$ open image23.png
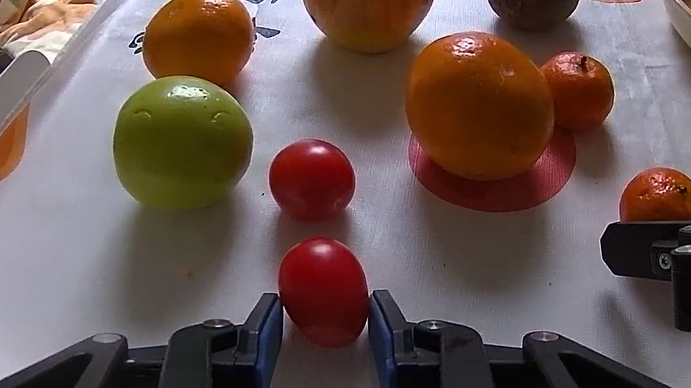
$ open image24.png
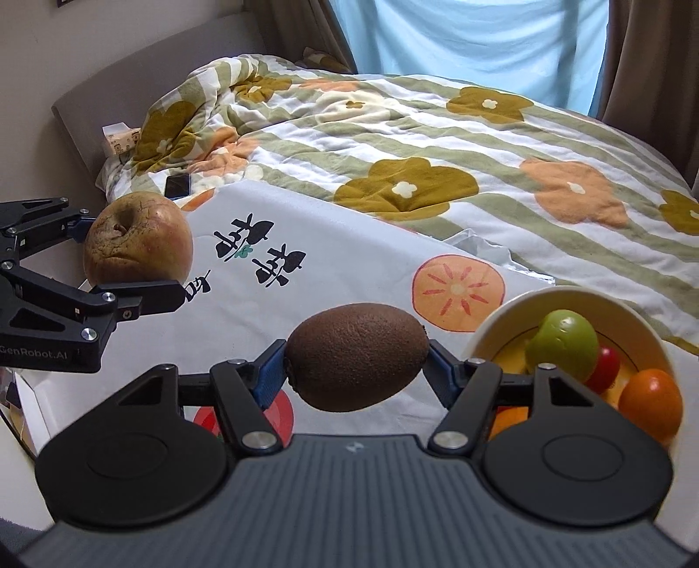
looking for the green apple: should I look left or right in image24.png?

Right.

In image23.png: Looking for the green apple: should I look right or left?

Left.

